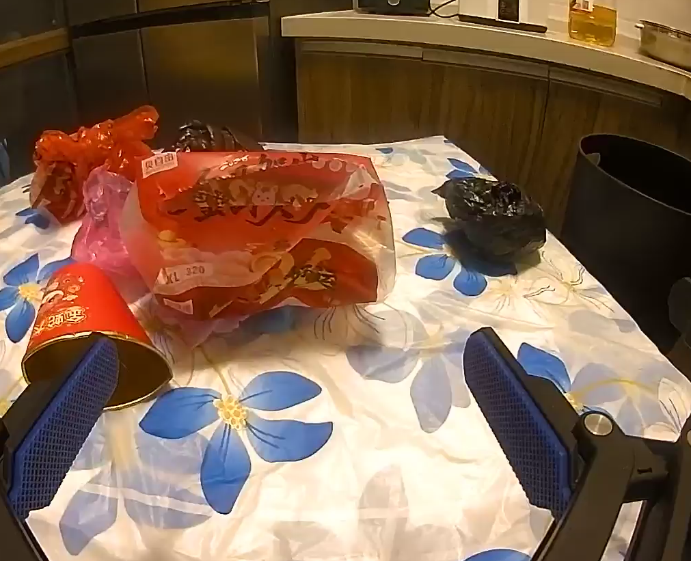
* **farther target (the flowered tablecloth at pixel (292, 457), the pink bag at pixel (107, 210)):** pink bag
* **farther target (the crumpled black bag at pixel (493, 220), the red paper cup at pixel (87, 320)):** crumpled black bag
* **farther target (the point at (401, 176), the large red printed plastic bag at pixel (271, 230)):** point at (401, 176)
* **farther target (the point at (505, 325), the point at (386, 121)):** point at (386, 121)
* **farther target (the point at (455, 89), the point at (219, 458)):** point at (455, 89)
* **farther target (the point at (223, 178), the point at (205, 5)):** point at (205, 5)
